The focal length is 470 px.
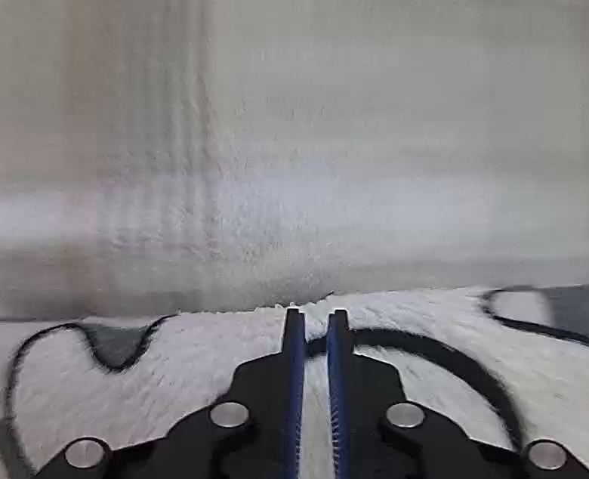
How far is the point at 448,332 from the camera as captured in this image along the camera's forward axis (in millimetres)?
156

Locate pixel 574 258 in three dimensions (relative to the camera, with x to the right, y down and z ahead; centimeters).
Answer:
(12.3, 1.0, 18.1)

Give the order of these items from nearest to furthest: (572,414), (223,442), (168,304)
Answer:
(223,442) < (572,414) < (168,304)

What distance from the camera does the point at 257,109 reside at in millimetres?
177

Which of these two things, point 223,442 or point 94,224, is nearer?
point 223,442

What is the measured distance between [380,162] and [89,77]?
0.127m

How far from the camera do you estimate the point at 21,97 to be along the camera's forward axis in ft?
0.584

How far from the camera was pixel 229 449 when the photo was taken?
0.072m

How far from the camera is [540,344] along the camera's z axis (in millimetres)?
154

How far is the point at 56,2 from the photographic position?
6.74 inches

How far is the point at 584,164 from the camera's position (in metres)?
0.175

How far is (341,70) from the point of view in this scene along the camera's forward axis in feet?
0.569

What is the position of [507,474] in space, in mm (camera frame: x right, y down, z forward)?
(34, 39, 64)

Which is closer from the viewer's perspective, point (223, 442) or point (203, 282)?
point (223, 442)

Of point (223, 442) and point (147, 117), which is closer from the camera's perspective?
point (223, 442)

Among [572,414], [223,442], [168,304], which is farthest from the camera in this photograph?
[168,304]

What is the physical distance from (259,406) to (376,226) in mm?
113

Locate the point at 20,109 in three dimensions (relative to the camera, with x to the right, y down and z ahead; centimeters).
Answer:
(-12.4, -5.6, 17.9)

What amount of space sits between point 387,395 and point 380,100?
0.124 metres

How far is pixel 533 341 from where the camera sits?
0.505ft

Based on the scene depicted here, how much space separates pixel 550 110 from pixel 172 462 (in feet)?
0.619

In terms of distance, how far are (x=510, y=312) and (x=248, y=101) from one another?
12.9 cm

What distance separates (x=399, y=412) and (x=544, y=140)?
150 mm
